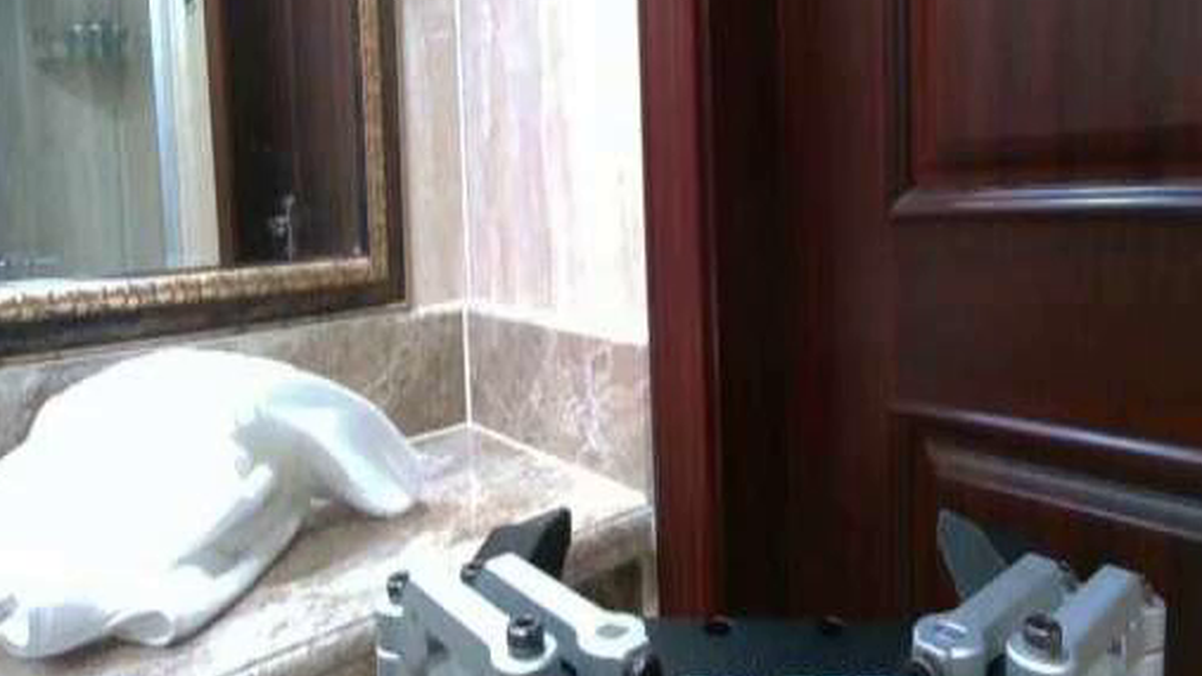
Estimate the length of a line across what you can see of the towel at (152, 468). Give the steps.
Physical size ≈ 21.3 cm
Edge pixels: (98, 373), (231, 605)
Size in the image = √((231 - 98)² + (605 - 373)²) = 267 px
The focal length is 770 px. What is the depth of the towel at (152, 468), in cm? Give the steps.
Depth = focal length × physical size / size in the image = 770 × 21.3 / 267 = 61.4 cm
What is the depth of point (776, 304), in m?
0.750
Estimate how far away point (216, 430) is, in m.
0.619
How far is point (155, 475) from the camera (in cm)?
57.9
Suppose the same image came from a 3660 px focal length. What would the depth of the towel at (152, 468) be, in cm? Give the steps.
Depth = focal length × physical size / size in the image = 3660 × 21.3 / 267 = 292.0 cm
